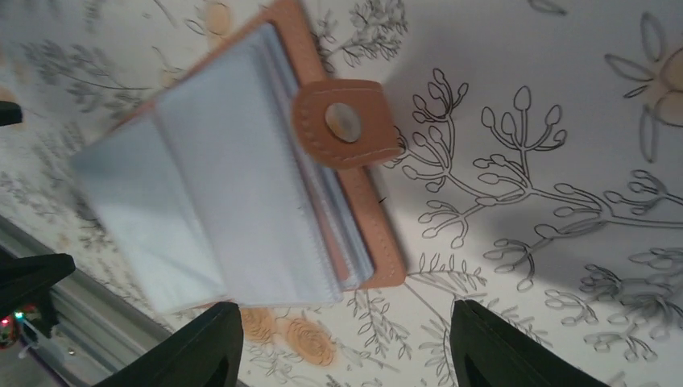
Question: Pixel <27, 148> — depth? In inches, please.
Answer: 9.6 in

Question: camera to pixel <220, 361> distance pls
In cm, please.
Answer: 8.1 cm

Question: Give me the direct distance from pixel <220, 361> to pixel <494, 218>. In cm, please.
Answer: 8.5 cm

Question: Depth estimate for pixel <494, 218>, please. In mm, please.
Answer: 104 mm

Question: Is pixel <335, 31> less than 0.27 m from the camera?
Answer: Yes

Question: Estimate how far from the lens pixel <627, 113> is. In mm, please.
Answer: 80 mm

